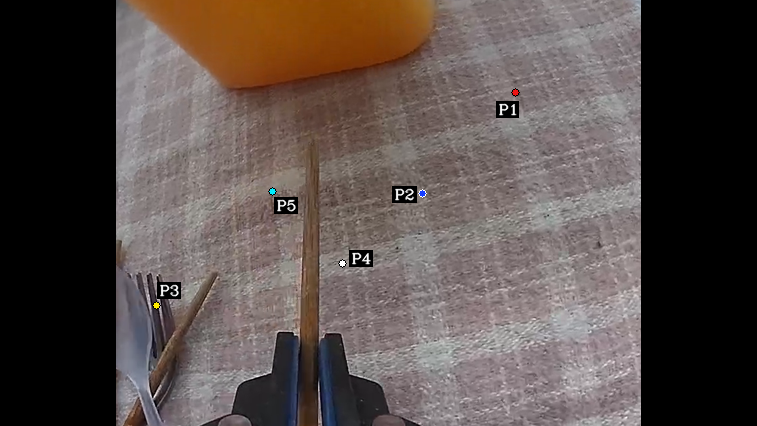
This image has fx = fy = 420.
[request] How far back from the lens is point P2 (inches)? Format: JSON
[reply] {"value_in": 6.3}
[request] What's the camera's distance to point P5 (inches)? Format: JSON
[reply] {"value_in": 6.9}
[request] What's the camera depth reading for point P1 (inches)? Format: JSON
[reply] {"value_in": 6.7}
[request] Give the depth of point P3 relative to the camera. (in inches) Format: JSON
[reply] {"value_in": 6.4}
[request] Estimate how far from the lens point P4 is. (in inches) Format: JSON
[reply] {"value_in": 6.1}
